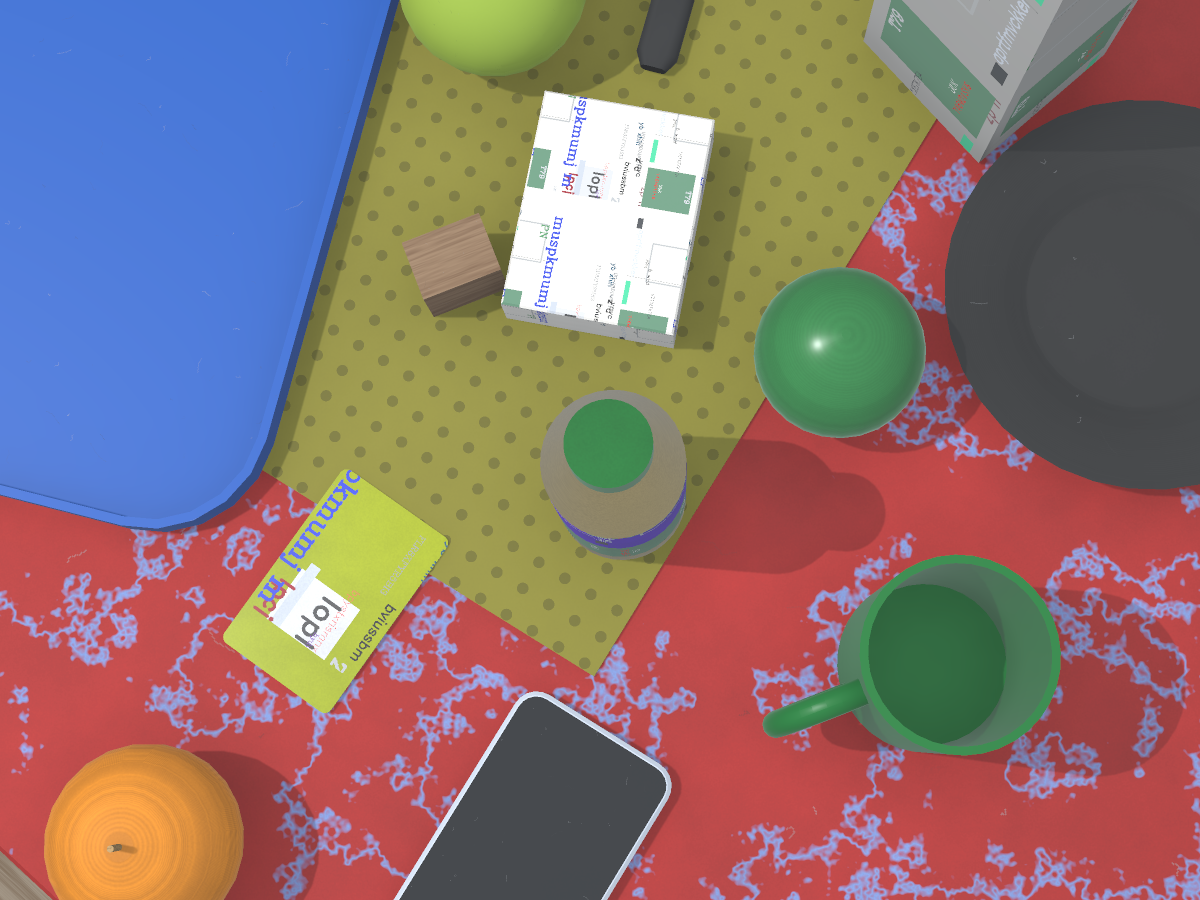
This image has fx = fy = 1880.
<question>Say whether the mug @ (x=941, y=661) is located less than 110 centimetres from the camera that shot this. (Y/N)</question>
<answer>Y</answer>
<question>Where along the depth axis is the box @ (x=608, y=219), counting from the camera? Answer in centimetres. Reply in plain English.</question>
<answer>Roughly 75.3 centimetres.</answer>
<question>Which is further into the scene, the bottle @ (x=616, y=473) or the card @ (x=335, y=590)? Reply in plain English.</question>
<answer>My answer is the card.</answer>
